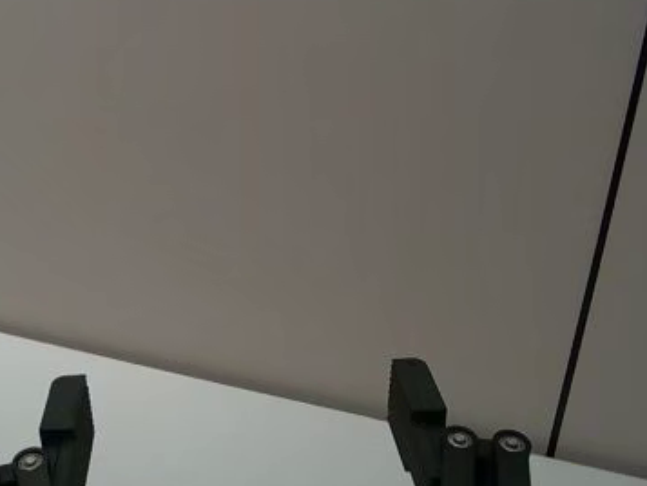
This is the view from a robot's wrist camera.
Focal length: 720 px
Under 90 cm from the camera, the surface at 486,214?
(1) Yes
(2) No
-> (1)
